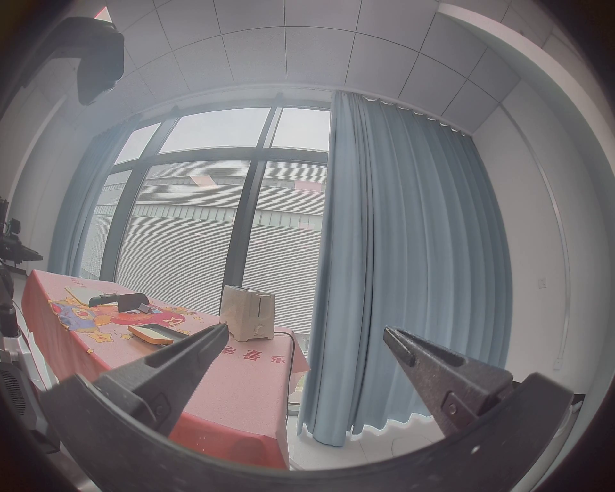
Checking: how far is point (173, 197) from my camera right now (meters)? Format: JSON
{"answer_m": 1.210}
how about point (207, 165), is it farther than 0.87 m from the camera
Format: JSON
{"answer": true}
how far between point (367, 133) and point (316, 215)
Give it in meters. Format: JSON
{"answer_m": 0.792}
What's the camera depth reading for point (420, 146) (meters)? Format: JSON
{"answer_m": 1.147}
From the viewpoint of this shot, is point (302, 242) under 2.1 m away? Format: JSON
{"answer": true}
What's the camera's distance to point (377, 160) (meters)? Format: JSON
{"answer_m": 1.070}
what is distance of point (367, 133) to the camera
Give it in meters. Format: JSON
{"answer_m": 1.122}
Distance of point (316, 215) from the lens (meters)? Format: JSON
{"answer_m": 1.168}
